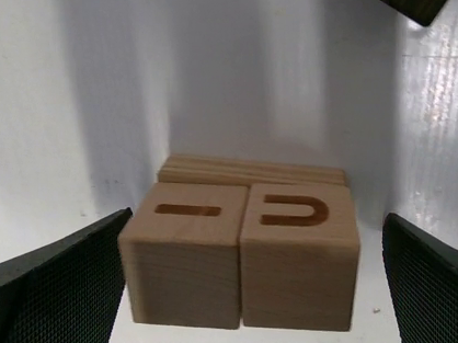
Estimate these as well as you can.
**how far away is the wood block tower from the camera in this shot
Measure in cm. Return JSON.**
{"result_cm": 10.6}

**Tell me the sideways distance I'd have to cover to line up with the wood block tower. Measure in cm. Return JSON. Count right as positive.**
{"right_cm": -0.1}

